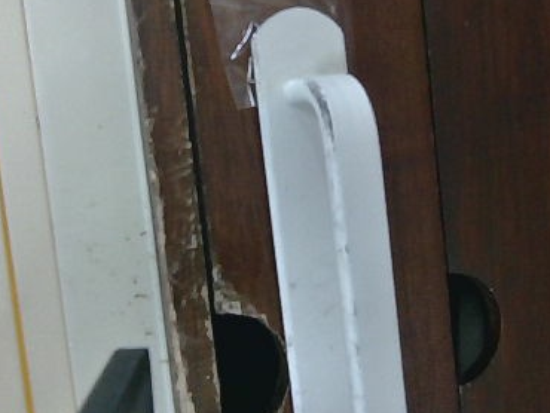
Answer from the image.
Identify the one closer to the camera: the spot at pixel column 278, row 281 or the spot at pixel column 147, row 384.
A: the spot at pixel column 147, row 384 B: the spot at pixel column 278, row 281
A: the spot at pixel column 147, row 384
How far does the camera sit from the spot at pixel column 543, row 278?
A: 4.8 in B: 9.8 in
B: 9.8 in
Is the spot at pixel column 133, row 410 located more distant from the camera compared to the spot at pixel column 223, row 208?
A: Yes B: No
B: No
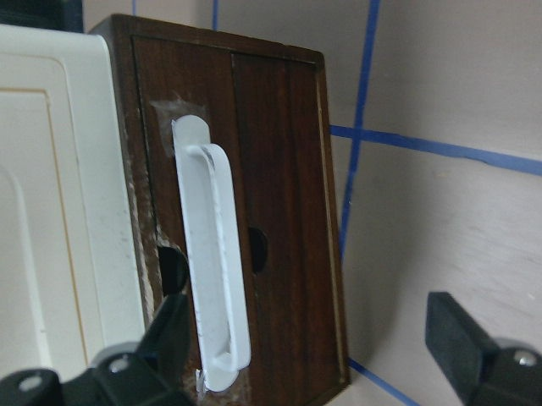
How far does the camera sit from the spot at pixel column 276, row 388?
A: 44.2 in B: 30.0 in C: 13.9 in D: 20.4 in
C: 13.9 in
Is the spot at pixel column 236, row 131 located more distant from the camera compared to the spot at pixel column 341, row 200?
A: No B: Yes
A: No
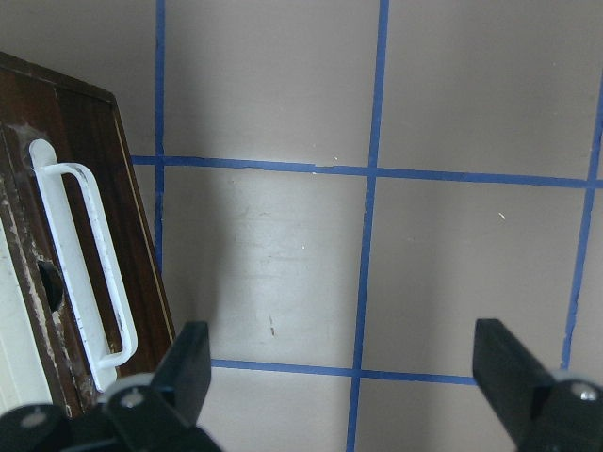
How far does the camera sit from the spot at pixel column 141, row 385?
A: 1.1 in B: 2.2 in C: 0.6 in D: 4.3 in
D: 4.3 in
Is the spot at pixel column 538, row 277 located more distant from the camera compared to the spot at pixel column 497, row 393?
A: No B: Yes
B: Yes
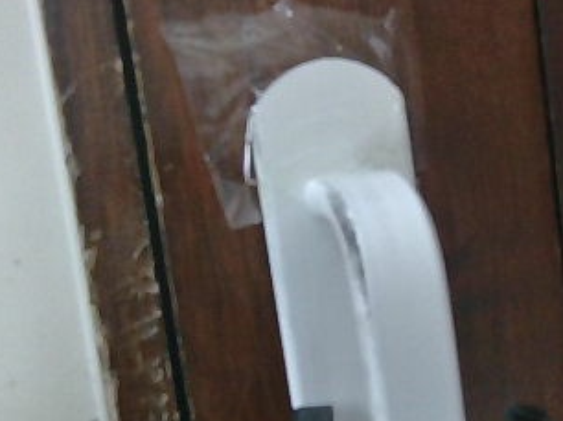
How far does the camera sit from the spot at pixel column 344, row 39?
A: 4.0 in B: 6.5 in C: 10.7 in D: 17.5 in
B: 6.5 in
